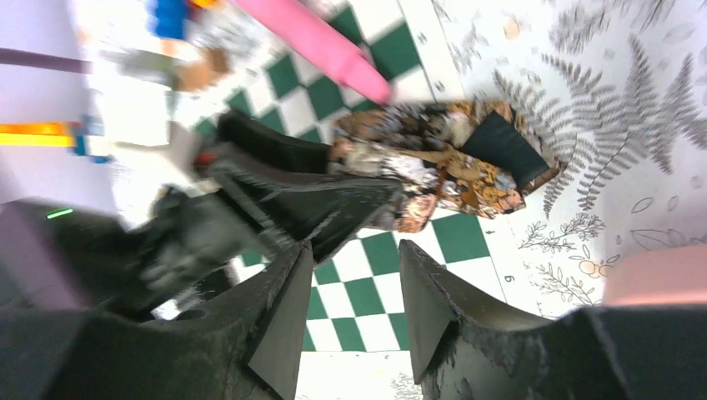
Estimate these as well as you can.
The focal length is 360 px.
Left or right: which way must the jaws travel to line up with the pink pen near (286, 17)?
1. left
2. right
1. left
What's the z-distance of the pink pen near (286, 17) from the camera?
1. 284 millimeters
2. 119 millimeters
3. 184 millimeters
1. 284 millimeters
